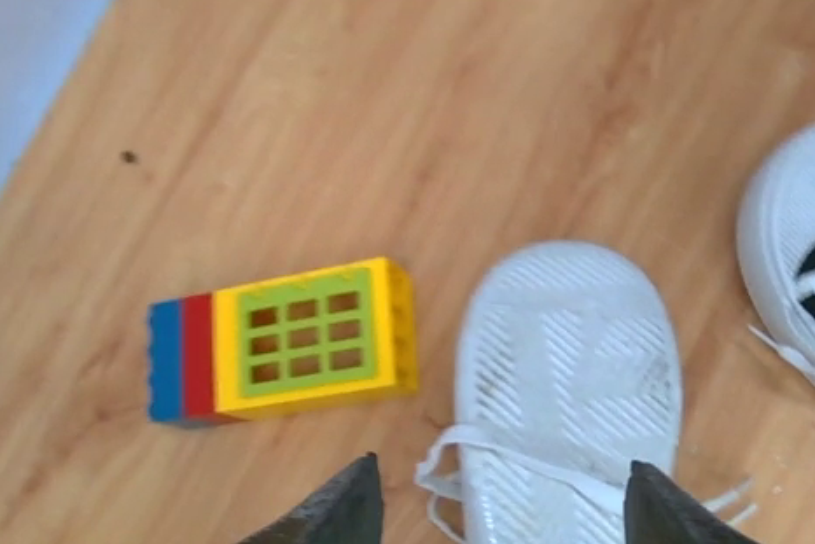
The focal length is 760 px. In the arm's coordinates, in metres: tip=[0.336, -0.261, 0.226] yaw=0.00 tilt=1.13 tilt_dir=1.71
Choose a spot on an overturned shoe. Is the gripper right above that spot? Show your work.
Overturned shoe: at (564, 397)
Spot straight below the gripper: (629, 520)
Gap right in the image ~ -0.019 m
Gap up in the image ~ 0.047 m
Image right, in the arm's axes = (cos(yaw), sin(yaw)) = (cos(0.00), sin(0.00)) = (1.000, 0.000)
Image up, in the arm's axes = (-sin(yaw), cos(yaw)) = (0.000, 1.000)
Move = gap right * image right + gap up * image up = -0.019 * (1.000, 0.000) + 0.047 * (0.000, 1.000) = (-0.019, 0.047) m
Goal = tip + move = (0.336, -0.261) + (-0.019, 0.047) = (0.317, -0.214) m
Distance to move = sqrt((-0.019)**2 + 0.047**2) = 0.051 m
Lined up (within 0.02 m)? 0.051 >= 0.02, so no
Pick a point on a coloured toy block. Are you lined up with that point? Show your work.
Coloured toy block: at (280, 336)
Spot straight below the gripper: (629, 520)
Gap right in the image ~ -0.164 m
Gap up in the image ~ 0.087 m
Image right, in the arm's axes = (cos(yaw), sin(yaw)) = (cos(0.00), sin(0.00)) = (1.000, 0.000)
Image up, in the arm's axes = (-sin(yaw), cos(yaw)) = (0.000, 1.000)
Move = gap right * image right + gap up * image up = -0.164 * (1.000, 0.000) + 0.087 * (0.000, 1.000) = (-0.164, 0.087) m
Goal = tip + move = (0.336, -0.261) + (-0.164, 0.087) = (0.172, -0.174) m
Distance to move = sqrt((-0.164)**2 + 0.087**2) = 0.186 m
Lined up (within 0.02 m)? 0.186 >= 0.02, so no
